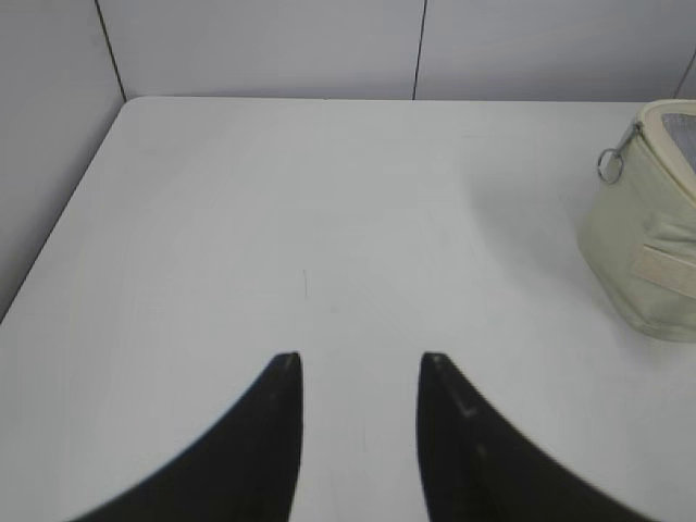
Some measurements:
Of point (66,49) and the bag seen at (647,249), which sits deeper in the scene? Farther: point (66,49)
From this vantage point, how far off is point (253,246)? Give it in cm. Depth: 43.4 centimetres.
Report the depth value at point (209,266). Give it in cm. 41.7 centimetres from the camera.
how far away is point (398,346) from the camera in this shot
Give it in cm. Point (398,346) sits about 37.1 centimetres away.
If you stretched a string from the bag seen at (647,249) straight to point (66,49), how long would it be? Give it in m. About 0.505 metres.
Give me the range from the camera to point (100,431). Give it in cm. That's 32.0 centimetres.
